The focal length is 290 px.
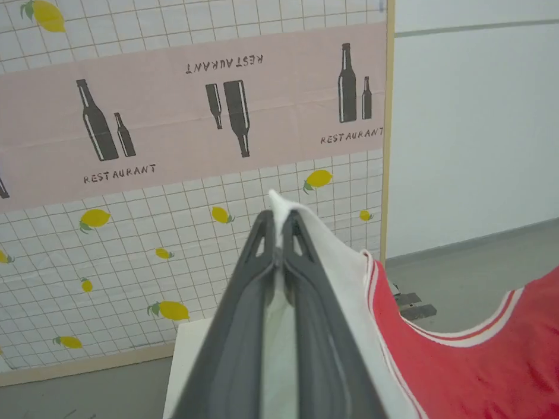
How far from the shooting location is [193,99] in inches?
25.48

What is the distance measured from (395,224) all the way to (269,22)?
34.04 inches

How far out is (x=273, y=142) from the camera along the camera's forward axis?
0.729 metres

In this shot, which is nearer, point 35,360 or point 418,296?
point 35,360

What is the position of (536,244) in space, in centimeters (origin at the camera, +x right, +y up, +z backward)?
(113.2, -15.6, -128.8)

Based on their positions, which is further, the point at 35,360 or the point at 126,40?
the point at 35,360

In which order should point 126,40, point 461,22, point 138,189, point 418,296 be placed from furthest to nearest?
point 418,296
point 461,22
point 138,189
point 126,40

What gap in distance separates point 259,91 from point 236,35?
0.124 meters

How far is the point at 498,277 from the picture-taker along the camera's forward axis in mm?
1161

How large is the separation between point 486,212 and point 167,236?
1.260 m

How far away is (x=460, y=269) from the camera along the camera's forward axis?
1.224 metres

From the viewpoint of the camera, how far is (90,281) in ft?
2.621

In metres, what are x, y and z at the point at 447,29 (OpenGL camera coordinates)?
(0.514, 0.554, -0.870)

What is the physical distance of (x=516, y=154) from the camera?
1.130 meters

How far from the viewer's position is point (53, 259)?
74.6 cm

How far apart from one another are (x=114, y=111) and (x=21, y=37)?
21.8 centimetres

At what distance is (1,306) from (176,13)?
92.7 centimetres

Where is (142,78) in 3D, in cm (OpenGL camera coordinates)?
(-30.0, 28.8, -60.6)

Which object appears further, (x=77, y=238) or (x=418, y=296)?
(x=418, y=296)

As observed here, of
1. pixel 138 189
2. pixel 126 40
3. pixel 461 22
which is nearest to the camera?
pixel 126 40

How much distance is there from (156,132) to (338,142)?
17.88 inches

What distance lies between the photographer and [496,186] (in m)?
1.180

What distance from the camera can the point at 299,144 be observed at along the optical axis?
0.744 m
